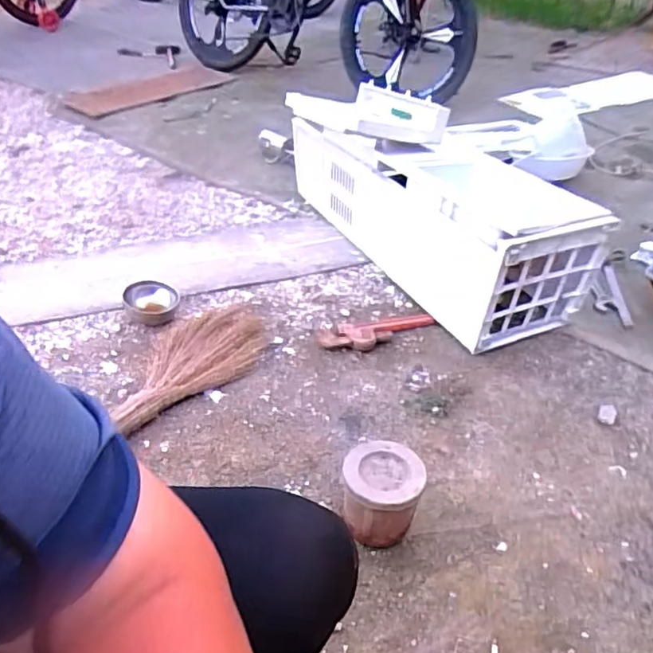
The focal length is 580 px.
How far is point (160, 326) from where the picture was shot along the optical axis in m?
1.372

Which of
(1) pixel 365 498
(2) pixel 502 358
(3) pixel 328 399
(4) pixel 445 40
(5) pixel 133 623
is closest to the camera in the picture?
(5) pixel 133 623

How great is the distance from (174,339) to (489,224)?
2.303 feet

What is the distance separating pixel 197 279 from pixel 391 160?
564 millimetres

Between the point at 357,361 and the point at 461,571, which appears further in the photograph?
the point at 357,361

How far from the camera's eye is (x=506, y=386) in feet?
4.086

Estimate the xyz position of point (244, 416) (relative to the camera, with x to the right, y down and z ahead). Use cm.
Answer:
(-16.9, 18.4, 115.7)

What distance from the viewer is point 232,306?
1.486 metres

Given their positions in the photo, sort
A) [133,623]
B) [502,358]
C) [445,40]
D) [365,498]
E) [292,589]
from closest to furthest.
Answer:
[133,623], [292,589], [365,498], [502,358], [445,40]

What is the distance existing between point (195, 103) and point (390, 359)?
1612 mm

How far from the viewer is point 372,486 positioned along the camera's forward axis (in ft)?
2.808

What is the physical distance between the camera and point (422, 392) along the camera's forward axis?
1227 millimetres

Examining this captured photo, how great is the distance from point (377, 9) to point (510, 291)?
71.43 inches

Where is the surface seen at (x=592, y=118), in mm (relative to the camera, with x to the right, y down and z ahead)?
(975, -751, 2380)

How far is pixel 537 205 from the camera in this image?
48.35 inches

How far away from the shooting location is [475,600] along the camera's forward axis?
0.850 meters

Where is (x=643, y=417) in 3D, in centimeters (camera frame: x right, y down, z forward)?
(61.6, 18.5, 117.3)

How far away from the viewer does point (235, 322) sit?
1330 millimetres

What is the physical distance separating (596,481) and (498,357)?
0.360 m

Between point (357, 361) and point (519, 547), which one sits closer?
point (519, 547)

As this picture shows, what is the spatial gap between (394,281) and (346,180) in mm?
307

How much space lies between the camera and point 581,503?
3.327 feet

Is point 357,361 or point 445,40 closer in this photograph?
point 357,361
